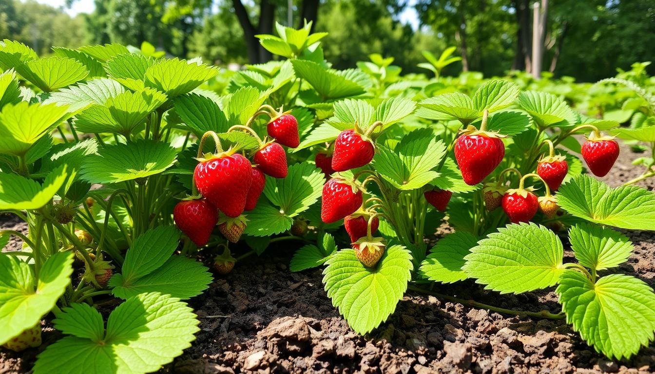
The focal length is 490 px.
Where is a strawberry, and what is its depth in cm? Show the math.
Position in the image: (224, 181)
Endpoints: (214, 155), (238, 215)
Span in pixels = √((238 − 214)² + (215 − 155)²) = 65 px
Real span ≈ 4.0 cm
Depth = focal length × real span / span in pixels = 490 × 4.0 / 65 = 30.2 cm
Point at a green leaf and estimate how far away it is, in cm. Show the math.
Position in the image: (517, 259)
Endpoints: (462, 267), (563, 252)
Span in pixels = √((563 − 462)² + (267 − 252)²) = 102 px
Real span ≈ 6.4 cm
Depth = focal length × real span / span in pixels = 490 × 6.4 / 102 = 30.7 cm
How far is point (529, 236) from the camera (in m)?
0.313
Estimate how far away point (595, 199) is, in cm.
34.0
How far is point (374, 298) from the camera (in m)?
0.300
